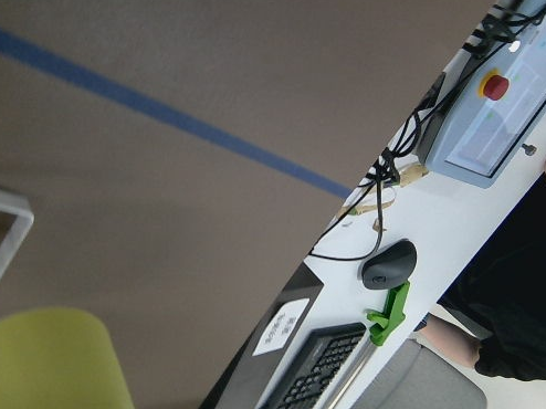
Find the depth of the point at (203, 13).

roughly 26.0 centimetres

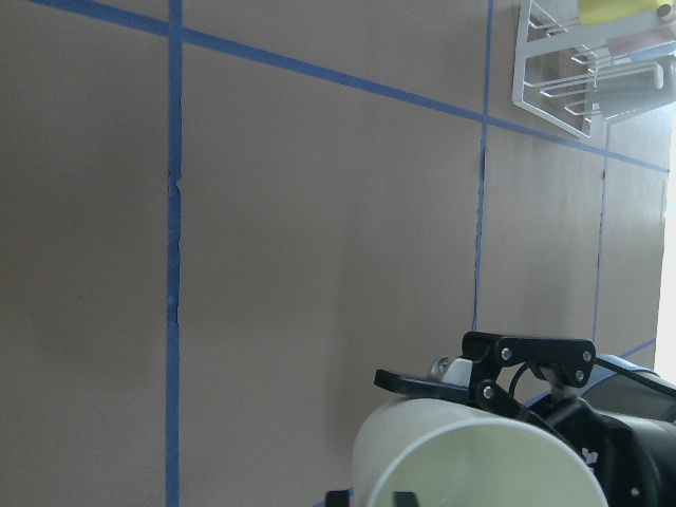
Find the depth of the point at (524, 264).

roughly 69.8 centimetres

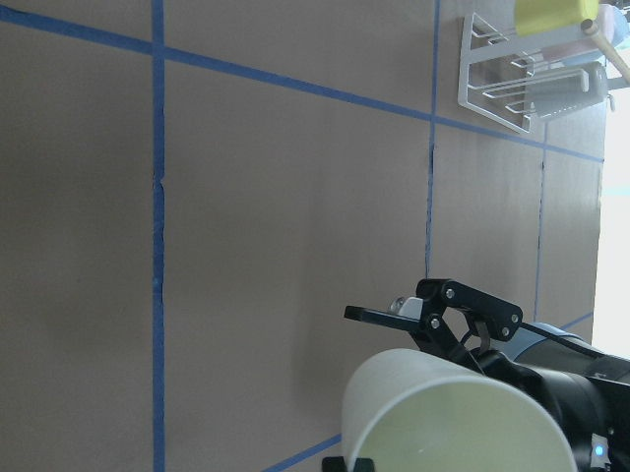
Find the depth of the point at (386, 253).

roughly 58.1 centimetres

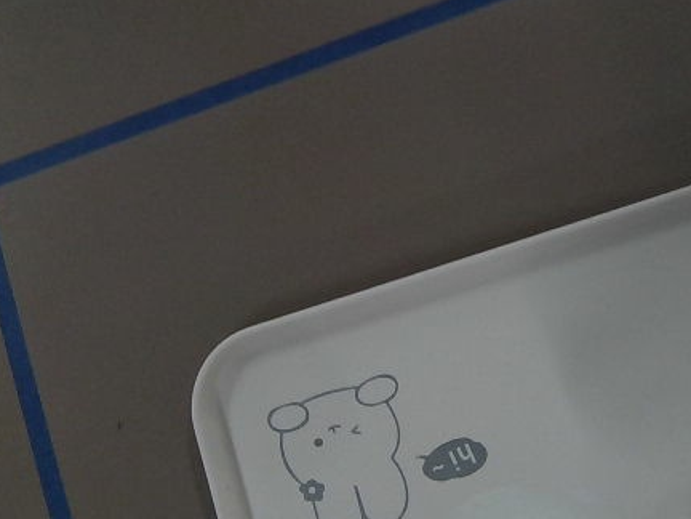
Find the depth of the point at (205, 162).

roughly 35.6 centimetres

